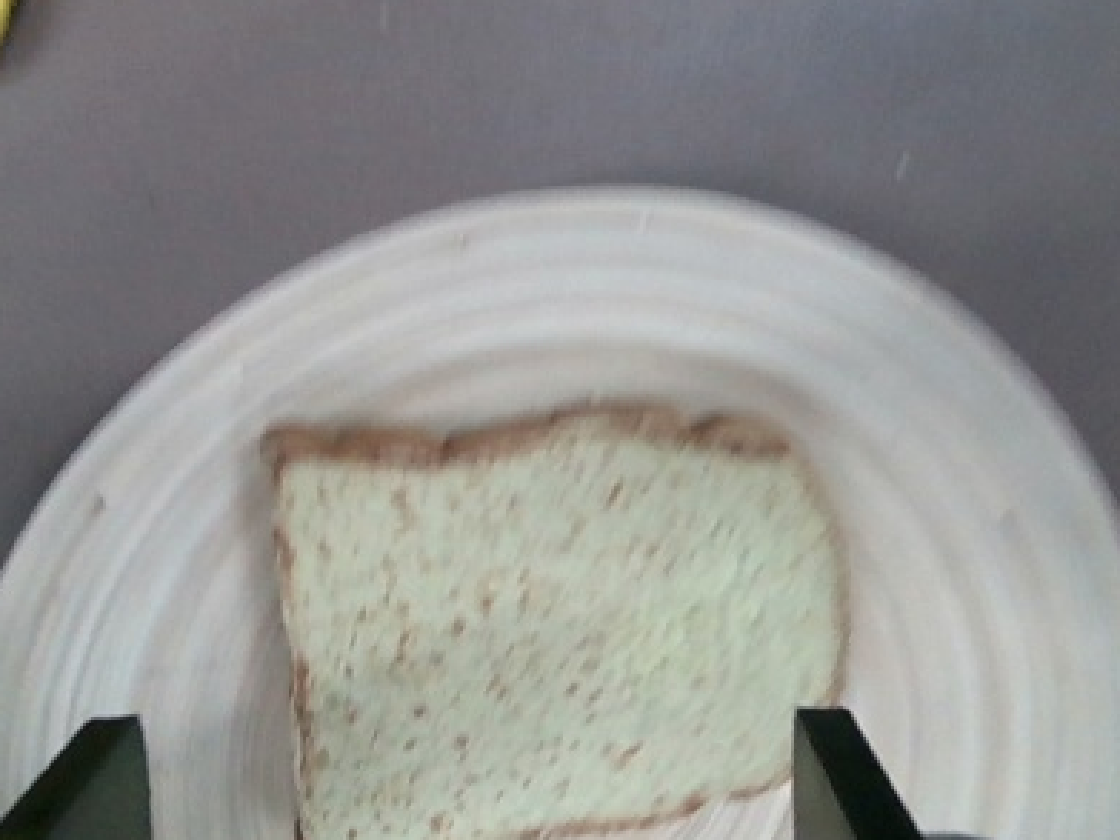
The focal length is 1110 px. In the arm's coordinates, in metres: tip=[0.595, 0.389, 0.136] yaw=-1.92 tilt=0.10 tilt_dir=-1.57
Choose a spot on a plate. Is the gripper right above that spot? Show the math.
Plate: at (1001, 661)
Going straight down, the gripper lands at: (458, 547)
Error right in the image: about 0.145 m
Error up in the image: about -0.042 m
Image right, in the arm's axes = (cos(yaw), sin(yaw)) = (cos(-1.92), sin(-1.92)) = (-0.342, -0.940)
Image up, in the arm's axes = (-sin(yaw), cos(yaw)) = (0.940, -0.342)
Move = error right * image right + error up * image up = 0.145 * (-0.342, -0.940) + (-0.042) * (0.940, -0.342) = (-0.089, -0.122) m
New position = tip + move = (0.595, 0.389) + (-0.089, -0.122) = (0.506, 0.267) m
Distance to move = sqrt((-0.089)^2 + (-0.122)^2) = 0.151 m
Lined up (within 0.02 m)? 0.151 >= 0.02, so no
